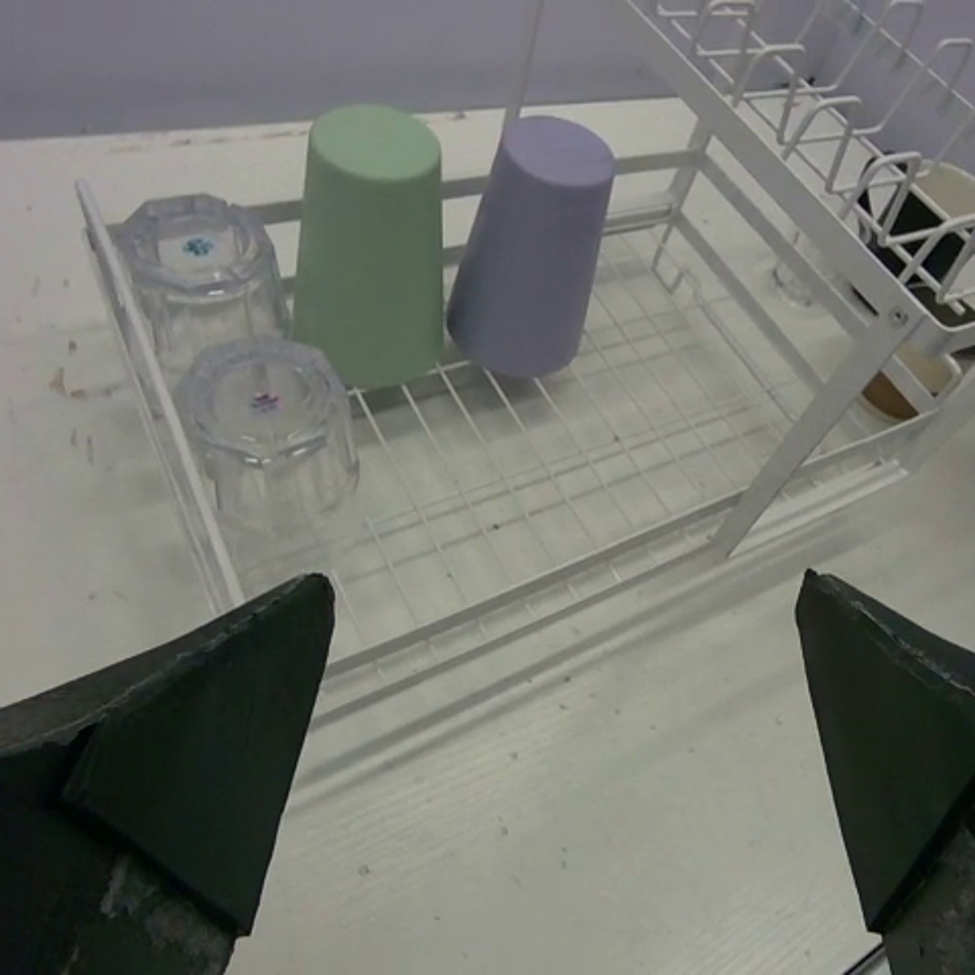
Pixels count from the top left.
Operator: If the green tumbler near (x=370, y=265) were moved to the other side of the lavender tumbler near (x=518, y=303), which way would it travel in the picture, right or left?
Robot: right
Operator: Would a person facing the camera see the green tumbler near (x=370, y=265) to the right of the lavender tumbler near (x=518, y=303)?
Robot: yes
